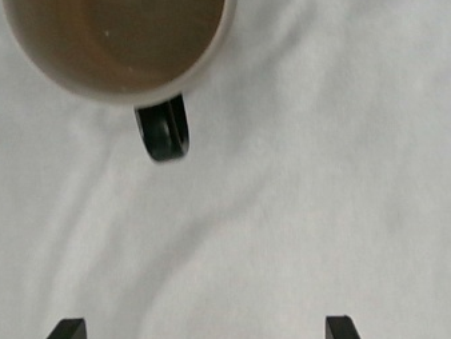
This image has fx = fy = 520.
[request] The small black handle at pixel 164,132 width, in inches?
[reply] 0.9in
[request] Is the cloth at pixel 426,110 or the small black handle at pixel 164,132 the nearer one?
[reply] the small black handle
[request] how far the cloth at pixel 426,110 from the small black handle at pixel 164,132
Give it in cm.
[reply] 15.2cm
